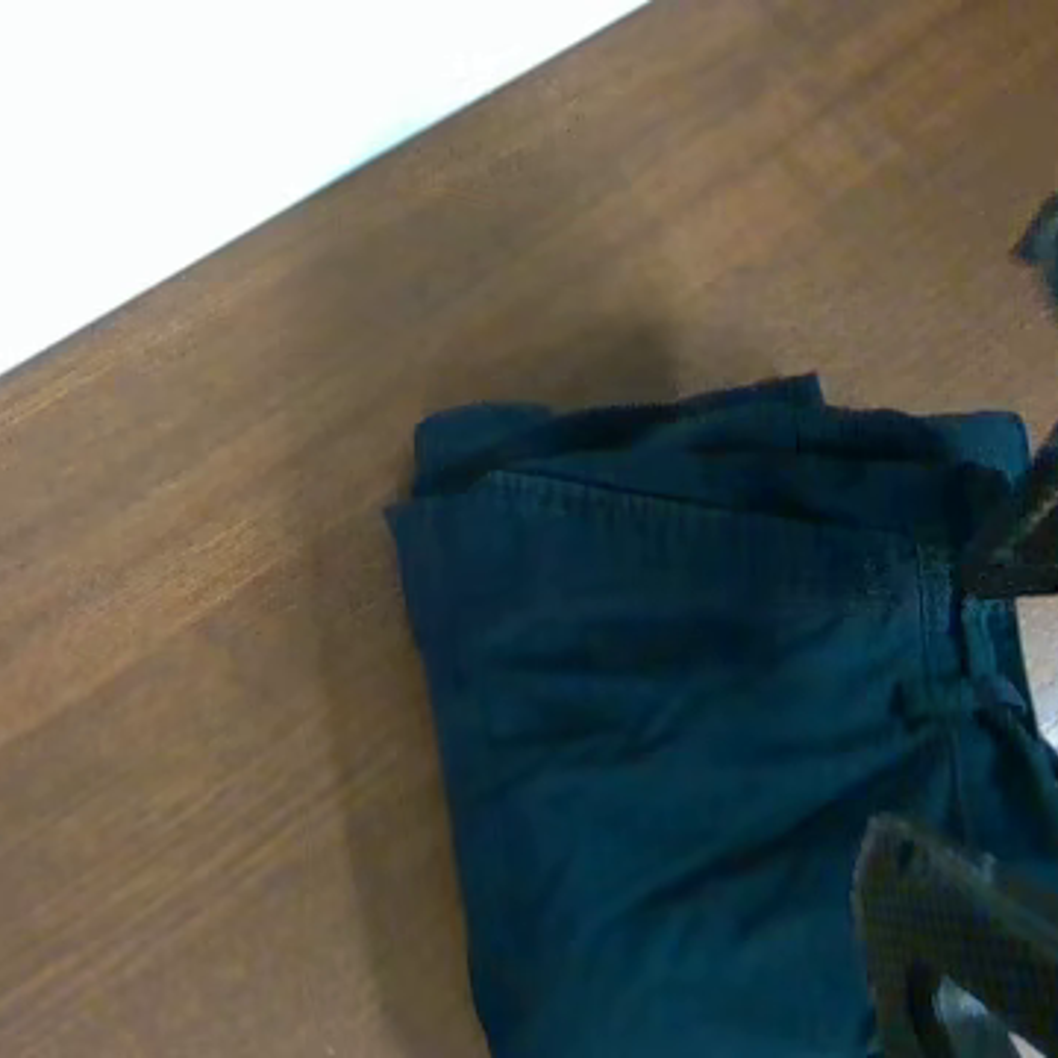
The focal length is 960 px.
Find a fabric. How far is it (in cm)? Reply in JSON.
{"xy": [727, 680], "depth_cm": 33.0}
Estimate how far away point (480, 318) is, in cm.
44.9
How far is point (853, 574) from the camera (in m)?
0.339
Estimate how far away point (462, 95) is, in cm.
47.5
